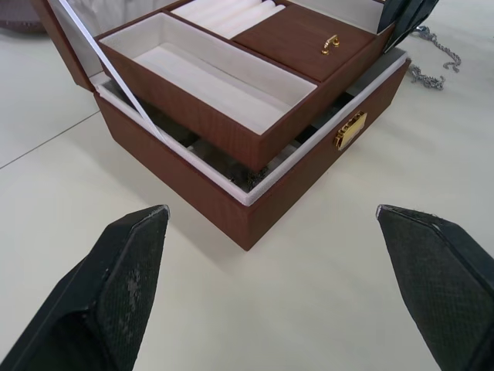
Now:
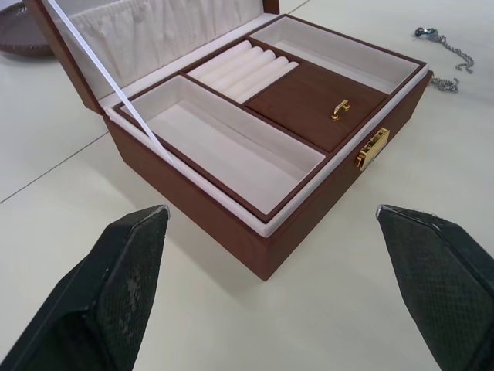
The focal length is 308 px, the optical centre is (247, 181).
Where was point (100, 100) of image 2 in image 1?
[91, 78]
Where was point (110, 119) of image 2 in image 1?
[100, 96]
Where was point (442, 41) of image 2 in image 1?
[433, 39]
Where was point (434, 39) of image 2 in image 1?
[425, 37]
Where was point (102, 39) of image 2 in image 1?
[94, 16]
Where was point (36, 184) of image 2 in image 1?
[26, 157]
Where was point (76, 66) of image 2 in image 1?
[67, 41]
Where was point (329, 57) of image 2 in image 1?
hidden
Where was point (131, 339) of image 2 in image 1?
on the gripper
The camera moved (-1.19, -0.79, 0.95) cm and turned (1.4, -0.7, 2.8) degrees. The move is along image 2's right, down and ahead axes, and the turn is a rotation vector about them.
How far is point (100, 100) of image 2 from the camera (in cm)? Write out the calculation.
Same point in image 1: (91, 78)
Lens distortion: small
Without the rotation = (91, 78) rotated by (-1.4, 0.7, -2.8) degrees = (92, 94)
Disparity in x = 92 - 100 = -8 px, too small to triangulate
Estimated depth ≈ 24.6 cm
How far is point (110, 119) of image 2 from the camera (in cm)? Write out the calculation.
Same point in image 1: (100, 96)
Lens distortion: small
Without the rotation = (100, 96) rotated by (-1.4, 0.7, -2.8) degrees = (102, 112)
Disparity in x = 102 - 110 = -8 px, too small to triangulate
Estimated depth ≈ 23.9 cm
